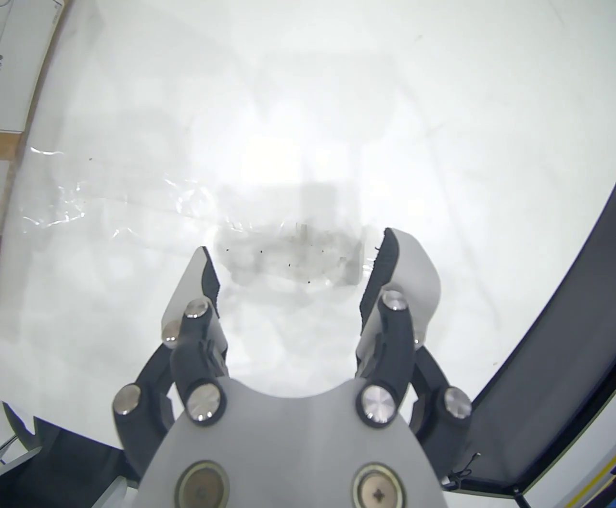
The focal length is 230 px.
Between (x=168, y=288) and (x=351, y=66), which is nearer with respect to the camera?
(x=351, y=66)

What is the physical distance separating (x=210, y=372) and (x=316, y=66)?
0.141 m

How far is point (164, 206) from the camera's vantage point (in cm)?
13.3

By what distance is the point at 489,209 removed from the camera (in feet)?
0.443

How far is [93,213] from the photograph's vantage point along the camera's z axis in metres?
0.133

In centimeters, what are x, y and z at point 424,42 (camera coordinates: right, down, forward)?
(6.3, -10.4, 10.9)

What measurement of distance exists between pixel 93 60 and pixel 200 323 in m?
0.148

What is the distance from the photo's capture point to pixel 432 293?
0.280ft

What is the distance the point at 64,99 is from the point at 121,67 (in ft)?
0.129

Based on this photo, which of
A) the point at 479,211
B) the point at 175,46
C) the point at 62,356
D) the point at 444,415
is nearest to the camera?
the point at 444,415

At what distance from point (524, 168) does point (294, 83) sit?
0.469 ft

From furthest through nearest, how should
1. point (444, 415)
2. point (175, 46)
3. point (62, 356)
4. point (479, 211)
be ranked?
point (62, 356), point (479, 211), point (175, 46), point (444, 415)

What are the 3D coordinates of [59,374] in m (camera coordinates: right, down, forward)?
(-0.197, 0.106, 0.170)

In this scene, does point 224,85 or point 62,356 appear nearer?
point 224,85

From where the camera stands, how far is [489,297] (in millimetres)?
153

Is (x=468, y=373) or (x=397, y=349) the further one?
(x=468, y=373)

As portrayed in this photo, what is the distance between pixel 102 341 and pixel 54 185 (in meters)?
0.112

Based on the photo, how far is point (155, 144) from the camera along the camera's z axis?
123 millimetres

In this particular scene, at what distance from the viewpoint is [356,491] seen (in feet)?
0.145

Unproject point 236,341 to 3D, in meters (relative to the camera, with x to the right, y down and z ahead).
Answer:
(-0.046, 0.068, 0.161)

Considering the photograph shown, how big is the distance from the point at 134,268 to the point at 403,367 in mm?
159

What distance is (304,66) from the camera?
0.370 ft

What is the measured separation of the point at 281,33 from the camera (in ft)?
0.355
